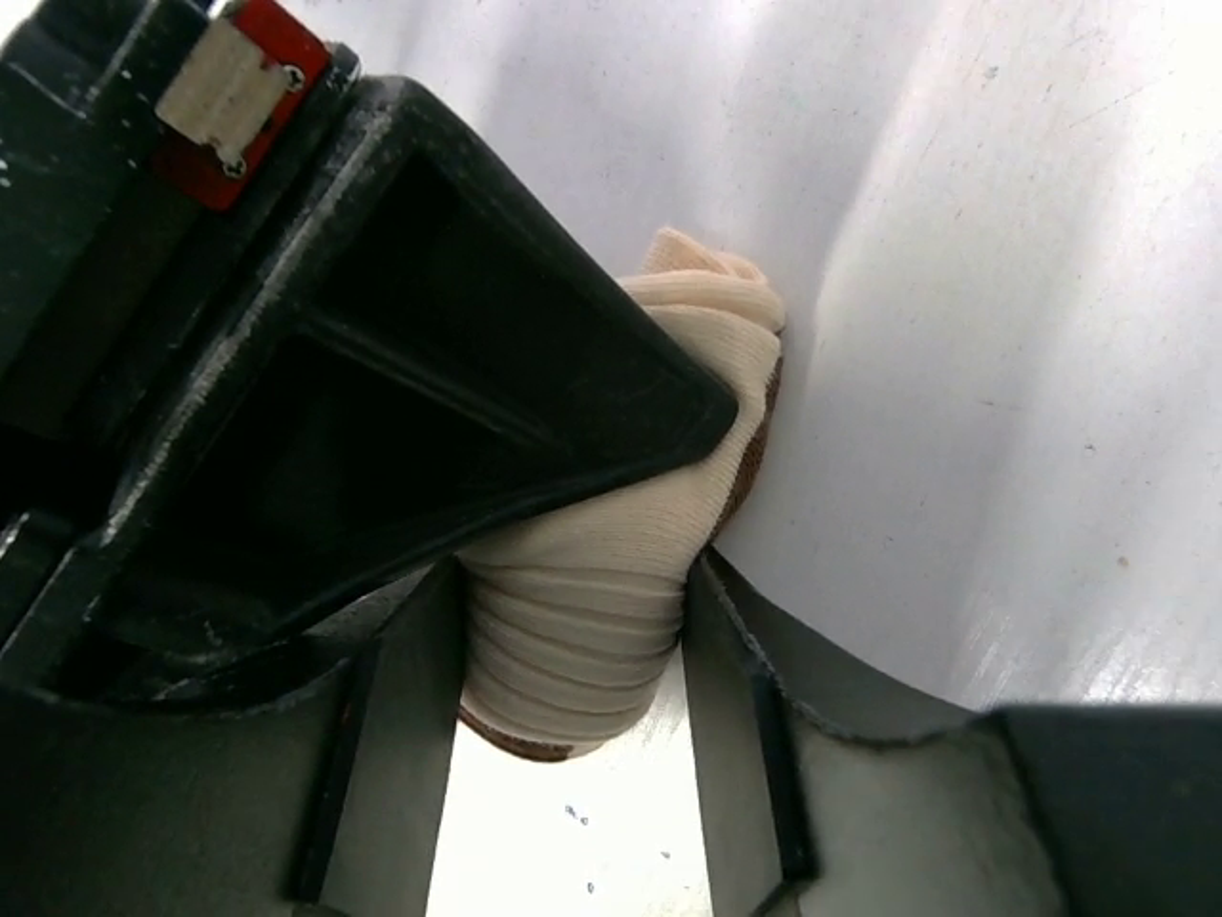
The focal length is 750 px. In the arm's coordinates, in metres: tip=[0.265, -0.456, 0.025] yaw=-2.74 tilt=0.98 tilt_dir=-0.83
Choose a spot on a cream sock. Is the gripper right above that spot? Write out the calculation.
Cream sock: pixel (583, 593)
Going straight down, the gripper lands at: (578, 552)
Gap right in the image ≈ 0.014 m
Gap up in the image ≈ -0.004 m
Image right, in the arm's axes = (cos(yaw), sin(yaw)) = (cos(-2.74), sin(-2.74)) = (-0.920, -0.391)
Image up, in the arm's axes = (-sin(yaw), cos(yaw)) = (0.391, -0.920)
Move = gap right × image right + gap up × image up = 0.014 × (-0.920, -0.391) + (-0.004) × (0.391, -0.920) = (-0.014, -0.002) m
New position = tip + move = (0.265, -0.456) + (-0.014, -0.002) = (0.251, -0.458) m
Distance to move = √((-0.014)² + (-0.002)²) = 0.014 m
Lined up (within 0.02 m)? 0.014 < 0.02, so yes
